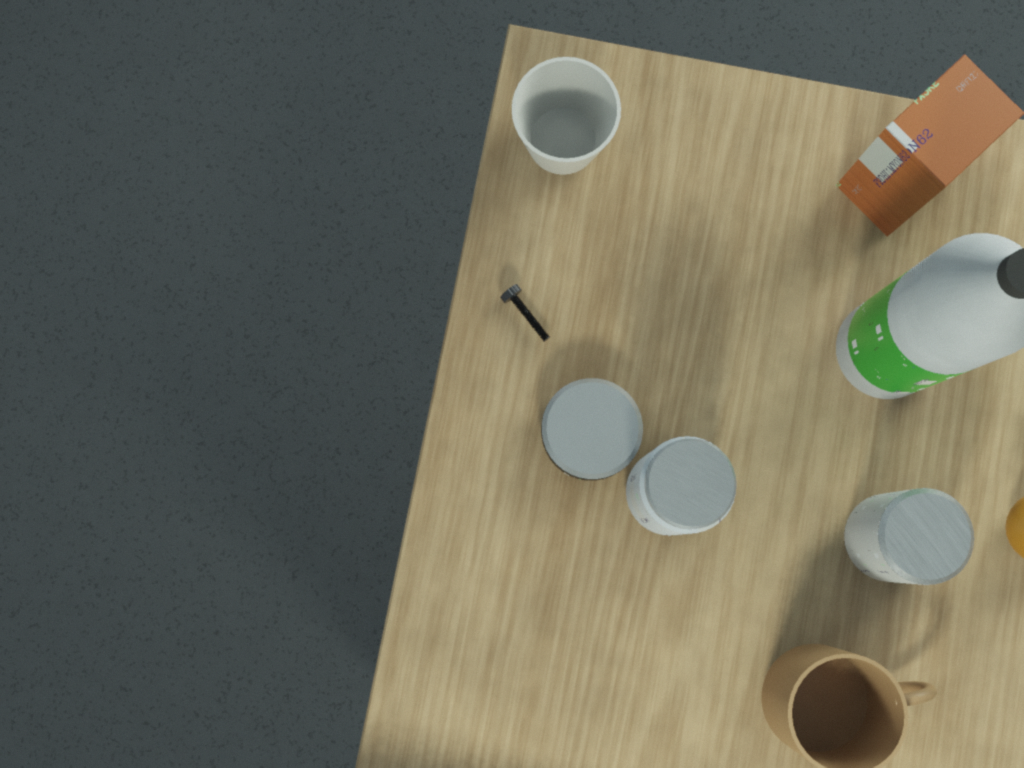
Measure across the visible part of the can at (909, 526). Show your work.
Actual size: about 7.0 cm
Opposite edges: (909, 490), (909, 582)
Apparent size = 582 - 490 = 92 px
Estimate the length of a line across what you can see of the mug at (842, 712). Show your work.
Actual size: about 12.2 cm
Opposite edges: (764, 680), (904, 738)
Apparent size = sqrt((904 - 764)^2 + (738 - 680)^2) = 152 px
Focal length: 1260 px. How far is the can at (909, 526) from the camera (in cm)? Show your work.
Distance from the camera = focal length * actual size / apparent size = 1260 * 7.0 / 92 = 95.9 cm
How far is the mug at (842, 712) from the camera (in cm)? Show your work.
Distance from the camera = focal length * actual size / apparent size = 1260 * 12.2 / 152 = 101.1 cm
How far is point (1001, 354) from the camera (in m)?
0.862
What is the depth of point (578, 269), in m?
1.111
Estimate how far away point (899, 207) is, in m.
1.050
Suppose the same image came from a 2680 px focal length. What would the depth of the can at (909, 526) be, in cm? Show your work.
Distance from the camera = focal length * actual size / apparent size = 2680 * 7.0 / 92 = 203.9 cm
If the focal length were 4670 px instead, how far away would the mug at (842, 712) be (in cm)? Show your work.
Distance from the camera = focal length * actual size / apparent size = 4670 * 12.2 / 152 = 374.8 cm
